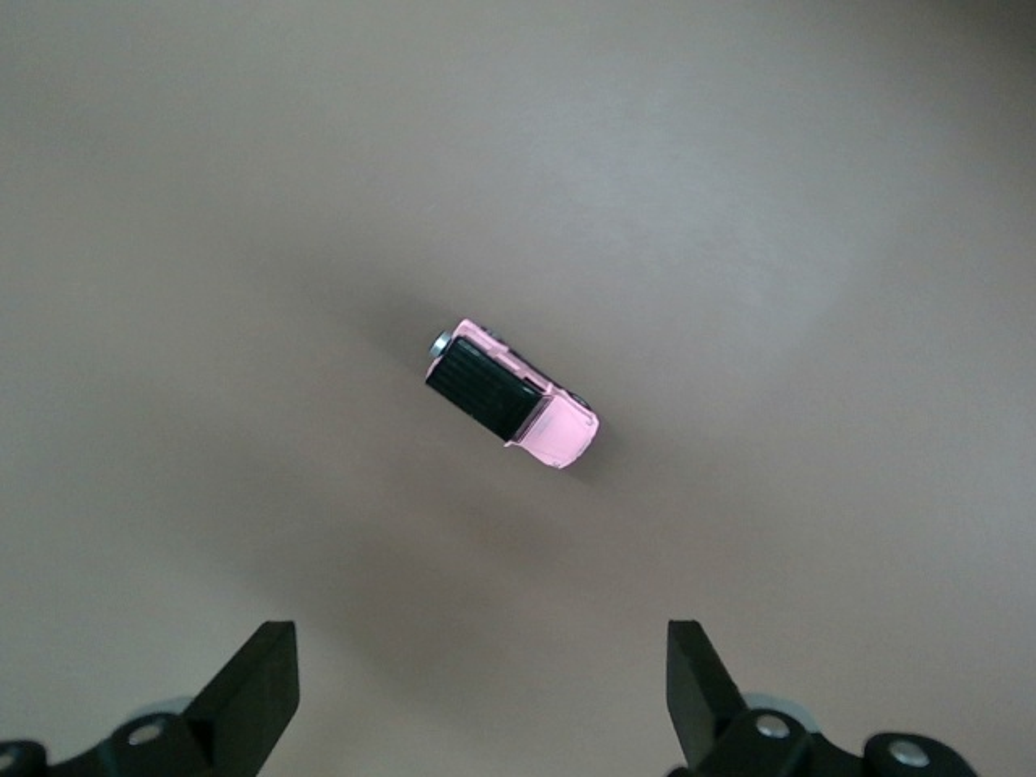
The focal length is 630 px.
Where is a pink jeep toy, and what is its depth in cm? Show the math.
Position in the image: (483, 376)
Edges: (487, 426), (531, 366)
Size in pixels = sqrt((531 - 487)^2 + (426 - 366)^2) = 74 px
Real size ≈ 5.3 cm
Distance = focal length * real size / size in pixels = 630 * 5.3 / 74 = 45.1 cm
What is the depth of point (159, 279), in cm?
47.3
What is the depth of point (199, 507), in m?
0.511
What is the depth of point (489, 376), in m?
0.423
